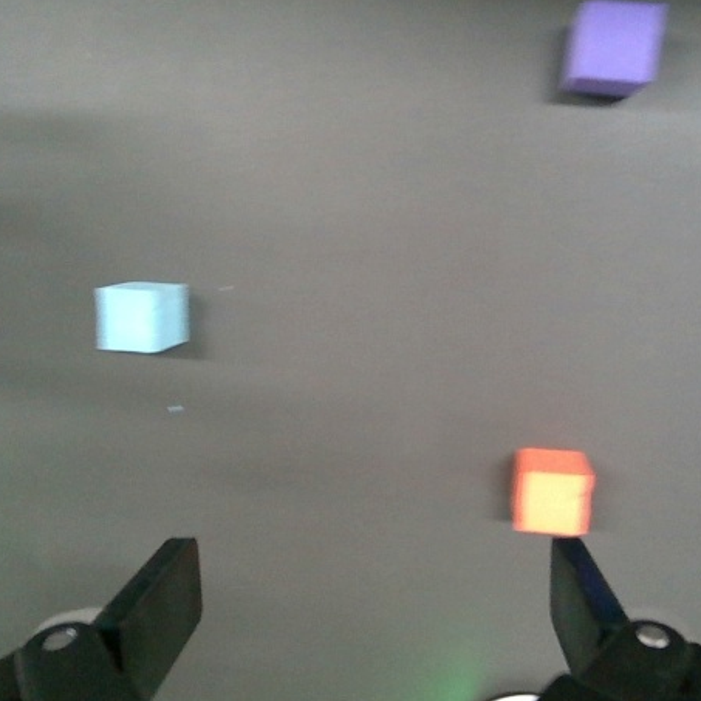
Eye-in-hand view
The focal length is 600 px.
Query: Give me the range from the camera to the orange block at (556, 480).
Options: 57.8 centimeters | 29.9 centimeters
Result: 57.8 centimeters
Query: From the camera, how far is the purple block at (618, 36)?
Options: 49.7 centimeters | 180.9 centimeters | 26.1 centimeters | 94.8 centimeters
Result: 49.7 centimeters
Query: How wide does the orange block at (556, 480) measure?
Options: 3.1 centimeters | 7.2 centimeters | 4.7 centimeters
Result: 7.2 centimeters
